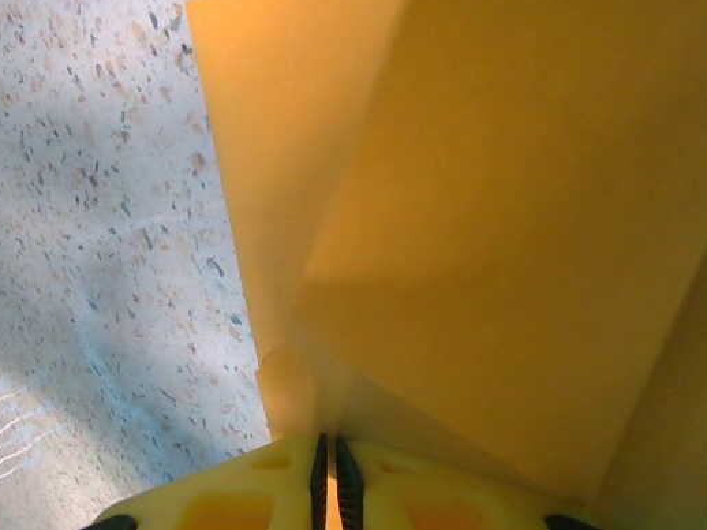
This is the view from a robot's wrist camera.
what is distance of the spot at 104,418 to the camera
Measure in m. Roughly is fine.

0.17 m, roughly.

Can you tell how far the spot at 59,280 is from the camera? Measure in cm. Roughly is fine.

It's roughly 15 cm from the lens.

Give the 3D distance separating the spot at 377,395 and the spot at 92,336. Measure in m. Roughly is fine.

It's about 0.10 m.

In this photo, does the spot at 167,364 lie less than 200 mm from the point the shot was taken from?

yes

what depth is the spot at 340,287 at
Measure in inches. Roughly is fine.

The camera is 3 in from the spot at 340,287.

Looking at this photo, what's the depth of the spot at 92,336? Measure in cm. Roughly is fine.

I'd estimate 15 cm.

